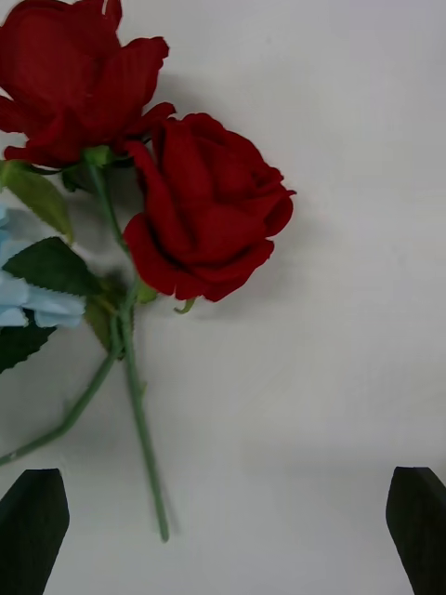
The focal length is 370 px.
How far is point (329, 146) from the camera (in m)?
0.199
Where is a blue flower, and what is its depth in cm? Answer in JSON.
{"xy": [22, 296], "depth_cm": 16.9}
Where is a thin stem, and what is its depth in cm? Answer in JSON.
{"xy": [116, 348], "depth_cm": 23.1}
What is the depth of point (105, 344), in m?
0.234
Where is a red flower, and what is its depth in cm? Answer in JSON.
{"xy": [209, 207], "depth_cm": 14.9}
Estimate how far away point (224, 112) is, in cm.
20.0
